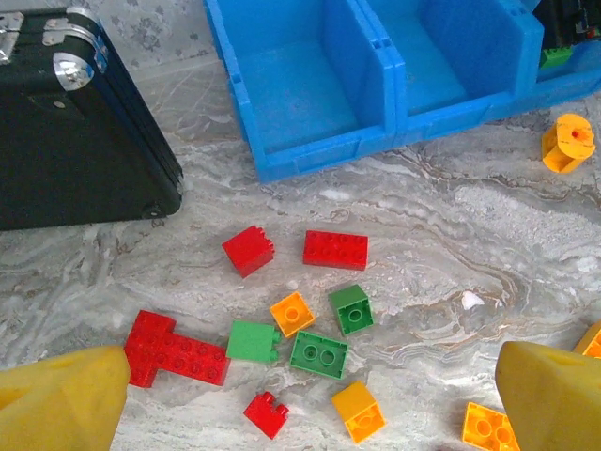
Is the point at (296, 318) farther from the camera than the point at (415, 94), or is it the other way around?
Looks like the point at (415, 94).
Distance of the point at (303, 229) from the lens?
Around 40.3 cm.
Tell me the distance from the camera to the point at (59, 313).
I'd estimate 36.9 cm.
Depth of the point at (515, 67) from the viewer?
Around 38.9 cm.
